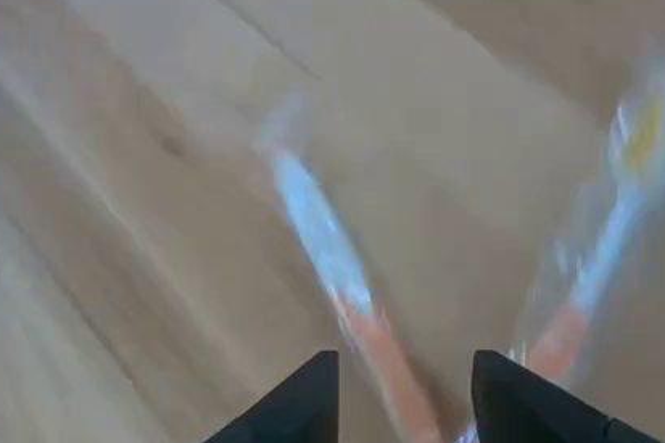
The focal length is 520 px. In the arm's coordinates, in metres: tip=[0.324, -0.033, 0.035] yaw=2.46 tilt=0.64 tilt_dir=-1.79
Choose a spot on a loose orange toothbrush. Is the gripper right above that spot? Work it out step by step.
Loose orange toothbrush: at (361, 324)
Going straight down, the gripper lands at: (451, 371)
Gap right in the picture ≈ -0.026 m
Gap up in the picture ≈ 0.014 m
Picture right, in the arm's axes = (cos(yaw), sin(yaw)) = (cos(2.46), sin(2.46)) = (-0.777, 0.630)
Picture up, in the arm's axes = (-sin(yaw), cos(yaw)) = (-0.630, -0.777)
Move = gap right · picture right + gap up · picture up = -0.026 · (-0.777, 0.630) + 0.014 · (-0.630, -0.777) = (0.011, -0.027) m
Goal = tip + move = (0.324, -0.033) + (0.011, -0.027) = (0.335, -0.060) m
Distance to move = √(0.011² + (-0.027)²) = 0.029 m
Lined up (within 0.02 m)? 0.029 ≥ 0.02, so no
